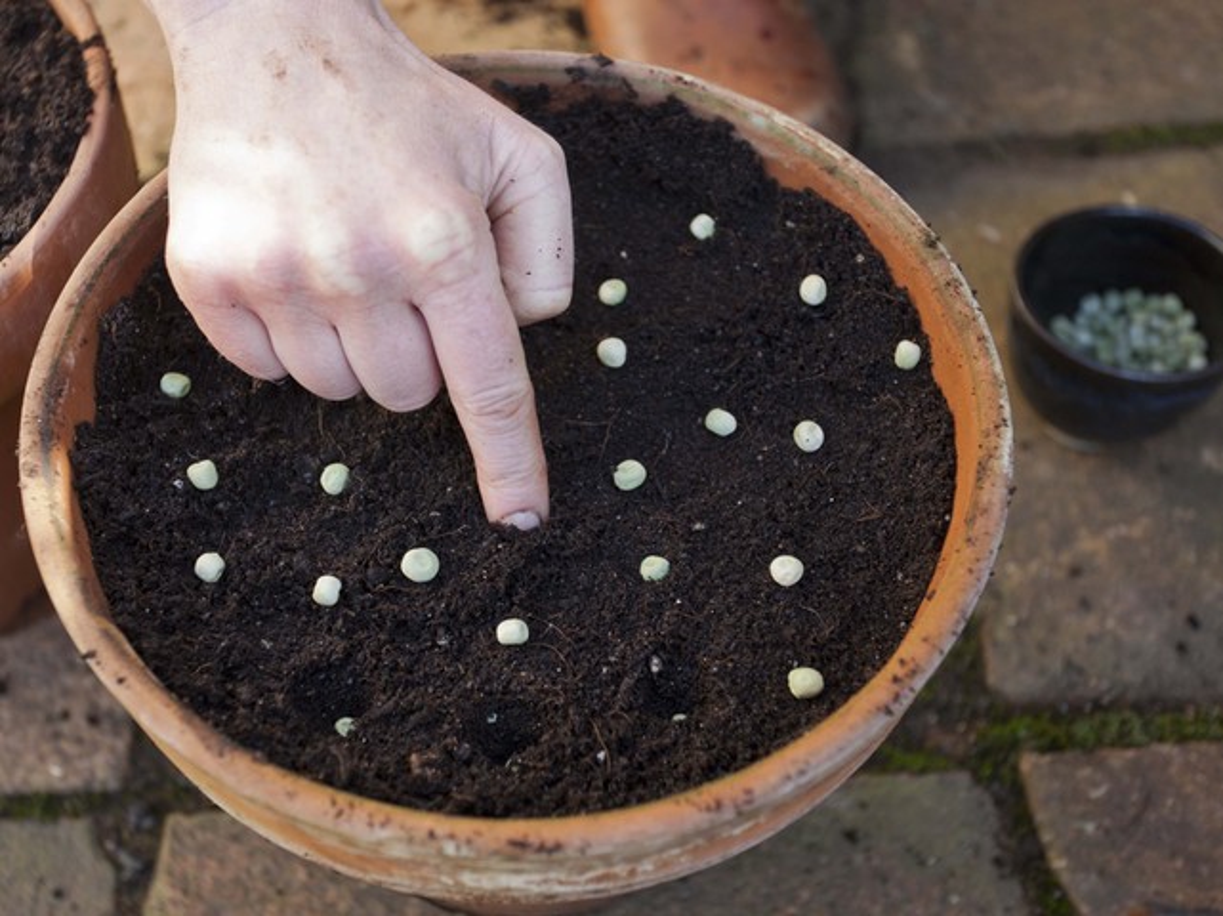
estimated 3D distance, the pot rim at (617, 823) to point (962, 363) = 18.7 cm
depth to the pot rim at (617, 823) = 52.0 cm
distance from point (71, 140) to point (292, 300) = 20.3 cm
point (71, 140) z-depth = 67.8 cm
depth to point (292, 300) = 51.6 cm
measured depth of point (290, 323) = 52.5 cm
